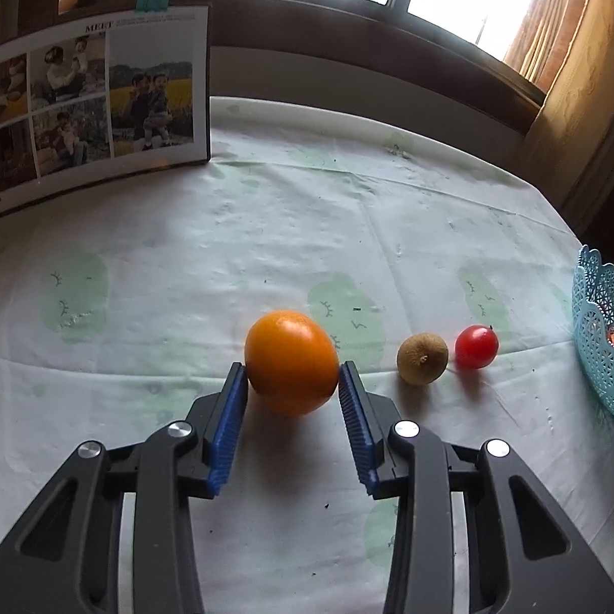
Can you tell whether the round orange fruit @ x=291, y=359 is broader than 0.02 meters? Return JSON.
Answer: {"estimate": true}
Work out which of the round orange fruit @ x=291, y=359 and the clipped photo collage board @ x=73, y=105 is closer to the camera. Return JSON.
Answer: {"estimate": "round orange fruit"}
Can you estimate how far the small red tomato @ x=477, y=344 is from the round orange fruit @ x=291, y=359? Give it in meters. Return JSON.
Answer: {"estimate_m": 0.113}
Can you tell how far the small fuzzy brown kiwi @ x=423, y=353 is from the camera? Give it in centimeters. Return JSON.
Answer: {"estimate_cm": 13.8}
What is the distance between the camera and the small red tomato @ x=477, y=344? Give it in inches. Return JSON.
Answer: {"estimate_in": 5.9}
